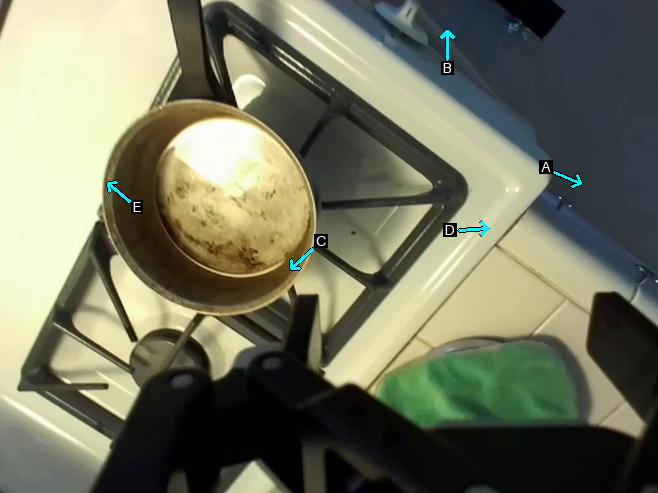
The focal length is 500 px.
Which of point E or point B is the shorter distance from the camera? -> Point E.
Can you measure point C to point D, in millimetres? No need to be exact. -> Approx. 172 millimetres.
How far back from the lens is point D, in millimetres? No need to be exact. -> Approx. 427 millimetres.
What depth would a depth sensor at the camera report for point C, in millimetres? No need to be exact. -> Approx. 398 millimetres.
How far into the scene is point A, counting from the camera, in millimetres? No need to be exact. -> Approx. 1319 millimetres.
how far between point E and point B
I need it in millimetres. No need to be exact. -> Approx. 1082 millimetres.
